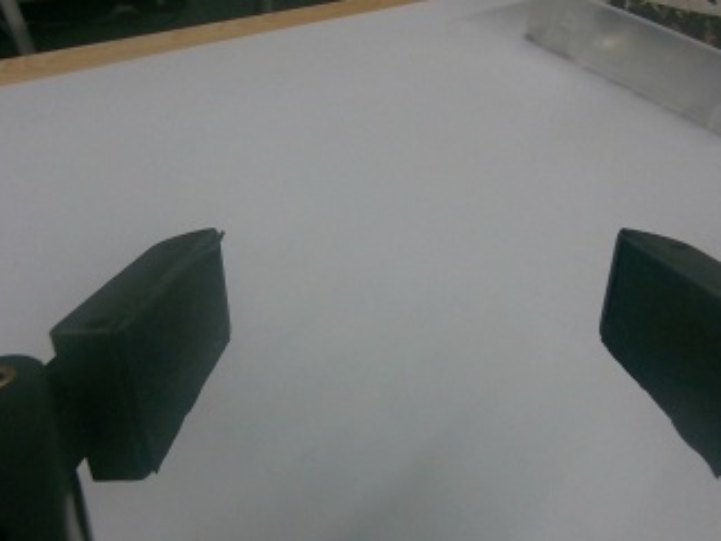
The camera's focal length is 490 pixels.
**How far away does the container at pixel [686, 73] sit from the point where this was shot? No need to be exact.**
14 in

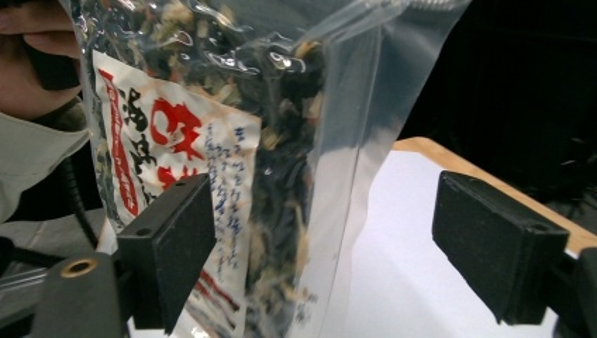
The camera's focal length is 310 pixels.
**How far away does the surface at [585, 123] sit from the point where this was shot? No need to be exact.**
42 in

